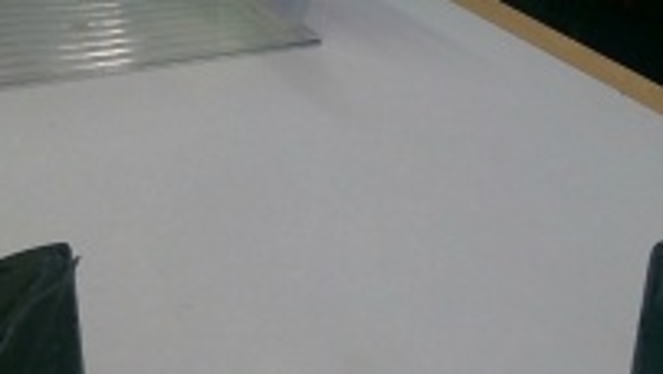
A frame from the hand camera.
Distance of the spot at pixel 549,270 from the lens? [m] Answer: About 0.281 m.
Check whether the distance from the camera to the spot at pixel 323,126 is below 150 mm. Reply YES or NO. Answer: NO.
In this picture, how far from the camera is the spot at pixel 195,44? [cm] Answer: About 37.0 cm.
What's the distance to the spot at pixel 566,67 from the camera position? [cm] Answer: About 45.6 cm.
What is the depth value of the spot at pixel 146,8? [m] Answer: About 0.393 m.
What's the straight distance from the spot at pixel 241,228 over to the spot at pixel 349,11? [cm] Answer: About 23.4 cm.
